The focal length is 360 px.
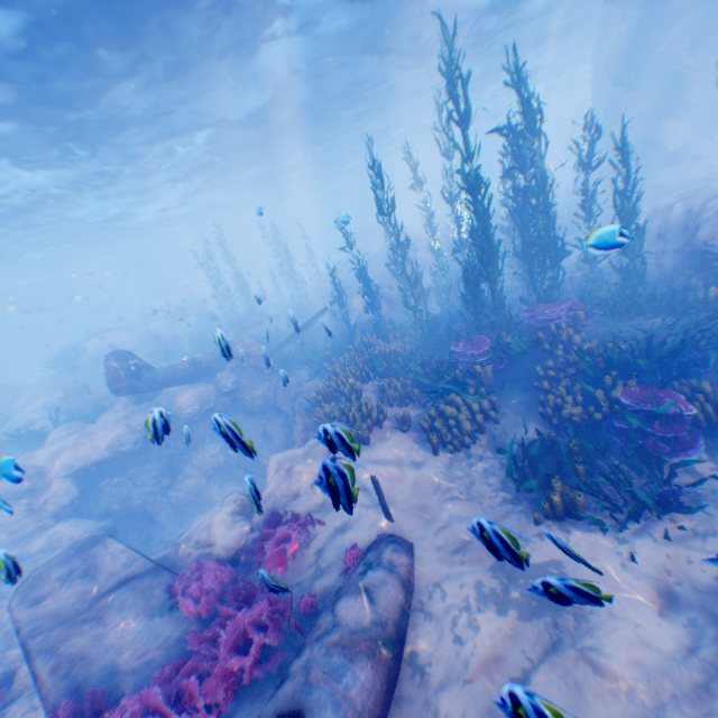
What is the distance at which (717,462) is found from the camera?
5840mm

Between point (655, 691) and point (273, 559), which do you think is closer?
point (655, 691)

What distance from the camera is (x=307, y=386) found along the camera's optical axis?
14984 mm

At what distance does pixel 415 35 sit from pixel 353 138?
16.4m

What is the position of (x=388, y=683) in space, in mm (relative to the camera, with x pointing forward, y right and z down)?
(4383, 363, 3965)

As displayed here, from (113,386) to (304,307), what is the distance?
16740mm

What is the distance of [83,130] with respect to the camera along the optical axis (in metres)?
16.0

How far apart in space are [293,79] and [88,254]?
4446cm

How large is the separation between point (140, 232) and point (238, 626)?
50.9 m

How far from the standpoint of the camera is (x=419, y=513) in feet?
22.3

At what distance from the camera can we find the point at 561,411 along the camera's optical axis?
731 centimetres

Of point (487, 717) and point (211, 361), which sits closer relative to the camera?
point (487, 717)

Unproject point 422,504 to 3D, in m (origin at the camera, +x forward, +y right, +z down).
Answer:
(6.98, 1.23, 2.83)

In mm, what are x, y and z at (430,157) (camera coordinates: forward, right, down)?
(62031, 12309, -34796)

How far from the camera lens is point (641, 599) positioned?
4523 mm

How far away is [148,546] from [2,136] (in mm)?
17634

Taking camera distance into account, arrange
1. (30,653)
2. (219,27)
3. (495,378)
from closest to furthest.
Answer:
(30,653)
(495,378)
(219,27)

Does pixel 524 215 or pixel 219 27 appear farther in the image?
pixel 219 27

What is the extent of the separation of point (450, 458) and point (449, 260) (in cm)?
2161

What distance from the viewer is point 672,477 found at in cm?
541

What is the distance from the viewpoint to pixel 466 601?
5090mm

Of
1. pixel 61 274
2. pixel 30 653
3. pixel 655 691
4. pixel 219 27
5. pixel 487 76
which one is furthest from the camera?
pixel 61 274

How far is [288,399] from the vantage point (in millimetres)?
15039
